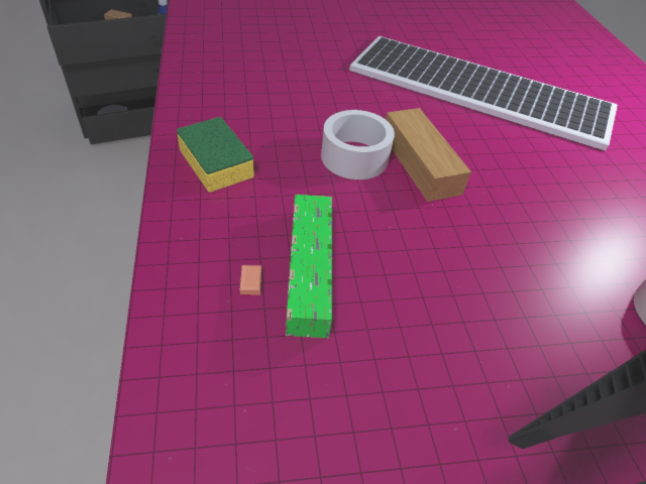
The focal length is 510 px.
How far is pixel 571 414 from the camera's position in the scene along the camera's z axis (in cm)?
26.4

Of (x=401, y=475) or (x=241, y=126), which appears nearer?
(x=401, y=475)

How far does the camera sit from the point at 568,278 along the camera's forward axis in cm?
61.8

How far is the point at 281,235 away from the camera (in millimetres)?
627

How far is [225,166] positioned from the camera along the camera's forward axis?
2.137ft

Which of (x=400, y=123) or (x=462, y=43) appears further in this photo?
(x=462, y=43)

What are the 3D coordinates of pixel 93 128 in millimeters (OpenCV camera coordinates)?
(-938, -463, 2021)

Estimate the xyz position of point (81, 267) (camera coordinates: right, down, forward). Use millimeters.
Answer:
(-813, 86, 1662)

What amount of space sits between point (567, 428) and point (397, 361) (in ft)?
0.839

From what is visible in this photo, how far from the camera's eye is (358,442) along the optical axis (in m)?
0.463

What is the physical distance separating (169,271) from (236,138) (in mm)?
219

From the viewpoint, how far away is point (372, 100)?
0.849 meters

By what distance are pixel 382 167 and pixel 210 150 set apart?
23.8 centimetres

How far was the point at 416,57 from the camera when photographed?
92.2 cm

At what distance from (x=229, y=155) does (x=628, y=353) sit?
1.696 feet

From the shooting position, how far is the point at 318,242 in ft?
1.886

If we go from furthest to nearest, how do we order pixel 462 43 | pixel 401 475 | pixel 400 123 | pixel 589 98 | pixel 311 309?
pixel 462 43 > pixel 589 98 > pixel 400 123 > pixel 311 309 > pixel 401 475
